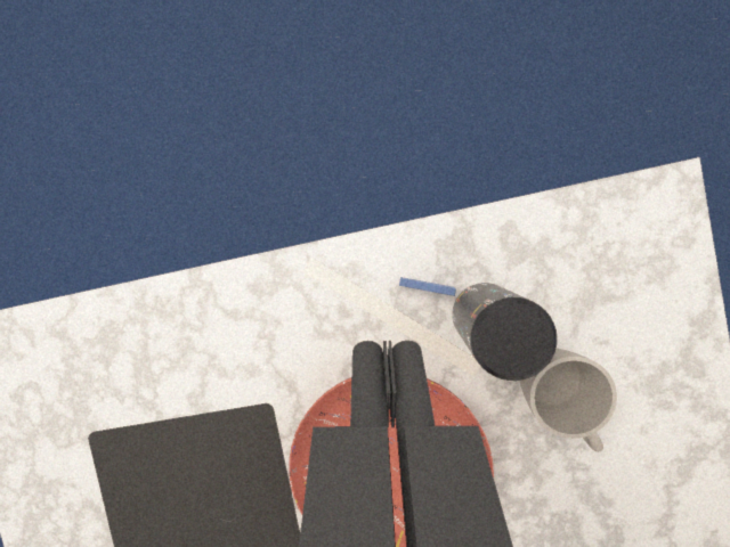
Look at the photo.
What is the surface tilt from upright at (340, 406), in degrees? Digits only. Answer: 58
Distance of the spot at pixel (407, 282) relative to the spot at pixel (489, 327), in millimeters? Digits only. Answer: 120
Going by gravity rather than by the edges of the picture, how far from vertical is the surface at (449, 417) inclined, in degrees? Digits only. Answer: 56
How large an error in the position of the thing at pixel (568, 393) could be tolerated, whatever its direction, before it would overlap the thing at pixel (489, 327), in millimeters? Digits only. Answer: 24
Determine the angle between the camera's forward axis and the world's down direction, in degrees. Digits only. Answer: 6
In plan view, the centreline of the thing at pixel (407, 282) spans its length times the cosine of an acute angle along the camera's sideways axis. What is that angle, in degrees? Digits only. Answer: 10
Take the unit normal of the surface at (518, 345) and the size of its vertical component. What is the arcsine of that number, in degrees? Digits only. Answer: 90
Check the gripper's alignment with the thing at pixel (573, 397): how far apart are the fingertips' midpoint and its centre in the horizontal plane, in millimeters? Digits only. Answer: 190
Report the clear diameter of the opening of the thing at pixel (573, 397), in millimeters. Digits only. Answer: 68
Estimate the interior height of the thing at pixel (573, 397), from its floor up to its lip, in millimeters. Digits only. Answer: 56
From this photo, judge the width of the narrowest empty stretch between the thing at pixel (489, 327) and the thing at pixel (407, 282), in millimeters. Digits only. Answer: 6
